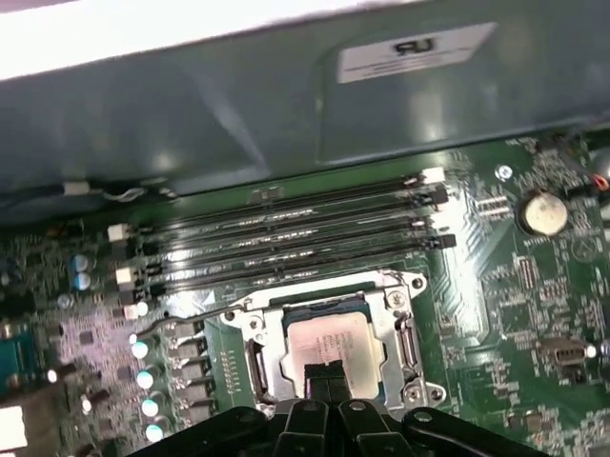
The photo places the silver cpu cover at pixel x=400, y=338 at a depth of 18.1 centimetres.
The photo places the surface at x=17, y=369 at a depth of 18.3 centimetres.
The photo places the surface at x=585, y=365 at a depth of 18.5 centimetres.
